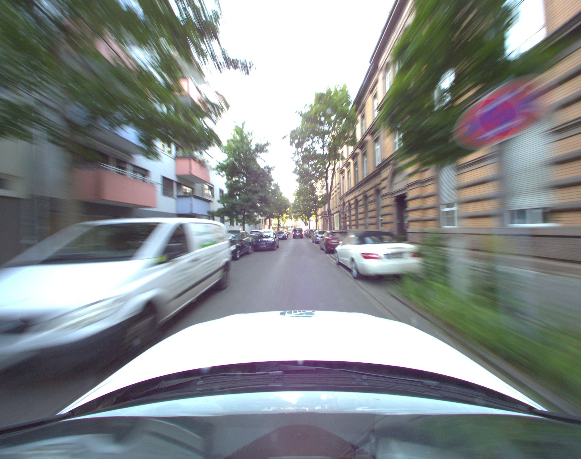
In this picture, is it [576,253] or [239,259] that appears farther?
[239,259]

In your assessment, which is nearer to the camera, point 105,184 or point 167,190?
point 105,184

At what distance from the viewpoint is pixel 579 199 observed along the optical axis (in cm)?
498

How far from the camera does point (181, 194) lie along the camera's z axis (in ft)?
53.0

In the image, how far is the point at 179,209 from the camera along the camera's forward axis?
1505 centimetres

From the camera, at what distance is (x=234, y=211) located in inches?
658

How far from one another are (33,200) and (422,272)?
37.3 ft

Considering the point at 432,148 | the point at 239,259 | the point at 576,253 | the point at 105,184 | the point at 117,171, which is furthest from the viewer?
the point at 239,259

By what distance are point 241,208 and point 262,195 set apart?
1.98 metres

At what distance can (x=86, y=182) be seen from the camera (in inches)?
319

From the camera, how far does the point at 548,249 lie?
5.62m

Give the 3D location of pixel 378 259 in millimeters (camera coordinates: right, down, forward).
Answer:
(2229, 814, 5788)

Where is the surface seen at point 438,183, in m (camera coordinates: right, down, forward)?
(6.81, -2.09, 10.30)

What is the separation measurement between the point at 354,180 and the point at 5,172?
24.1 m

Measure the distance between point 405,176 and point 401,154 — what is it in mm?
512

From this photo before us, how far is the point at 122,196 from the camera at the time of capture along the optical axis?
29.4 ft

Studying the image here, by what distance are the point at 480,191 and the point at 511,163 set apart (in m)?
1.11

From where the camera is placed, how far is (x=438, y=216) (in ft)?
33.8

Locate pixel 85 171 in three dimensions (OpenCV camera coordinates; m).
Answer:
(-7.80, -2.09, 8.12)

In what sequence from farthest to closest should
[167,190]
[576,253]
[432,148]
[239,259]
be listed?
[167,190]
[239,259]
[576,253]
[432,148]

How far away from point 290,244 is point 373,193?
972 cm

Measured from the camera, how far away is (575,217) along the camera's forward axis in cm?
510

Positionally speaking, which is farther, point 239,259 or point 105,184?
point 239,259
